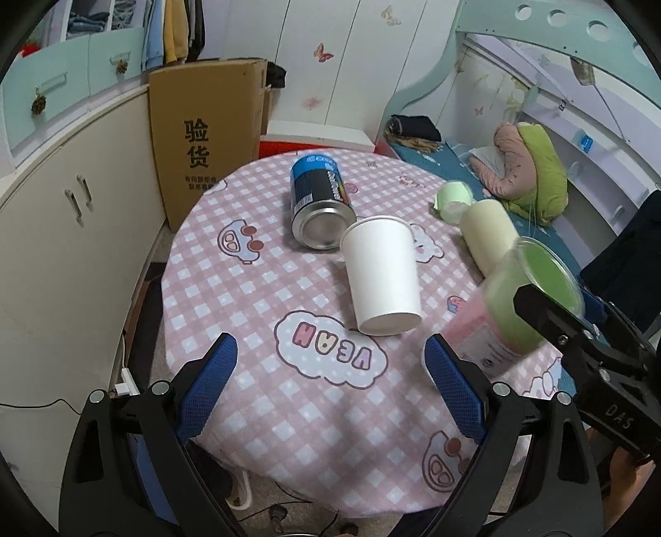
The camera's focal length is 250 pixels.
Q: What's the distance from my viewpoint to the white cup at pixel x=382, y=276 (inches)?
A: ~7.6 inches
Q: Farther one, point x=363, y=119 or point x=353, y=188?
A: point x=363, y=119
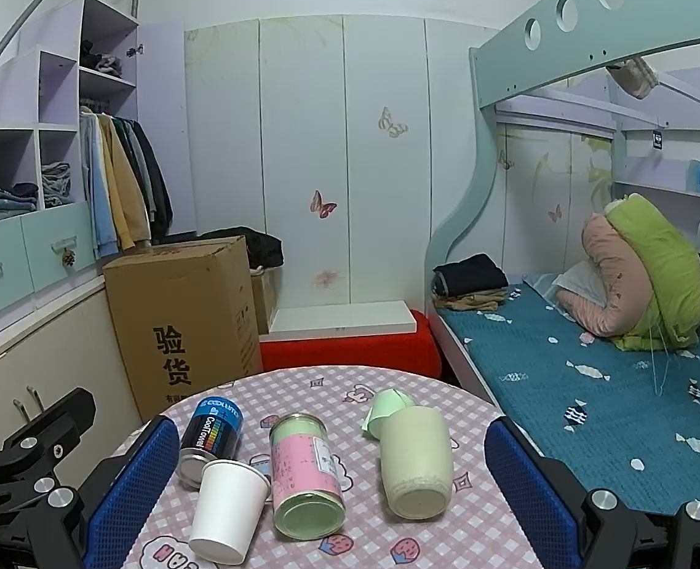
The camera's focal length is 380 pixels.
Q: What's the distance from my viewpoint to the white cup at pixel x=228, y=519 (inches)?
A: ~10.7 inches
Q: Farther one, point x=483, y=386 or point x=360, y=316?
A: point x=360, y=316
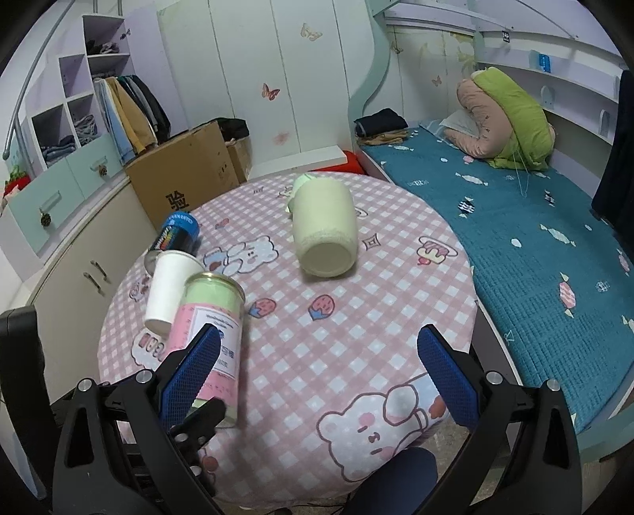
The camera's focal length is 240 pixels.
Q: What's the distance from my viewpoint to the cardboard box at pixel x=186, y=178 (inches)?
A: ~37.4 inches
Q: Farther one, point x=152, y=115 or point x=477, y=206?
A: point x=152, y=115
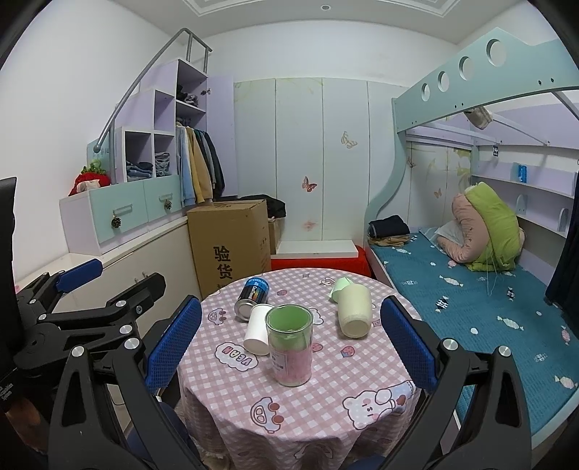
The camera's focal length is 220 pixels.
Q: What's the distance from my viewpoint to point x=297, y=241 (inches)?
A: ~77.3 inches
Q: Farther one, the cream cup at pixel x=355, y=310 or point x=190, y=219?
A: point x=190, y=219
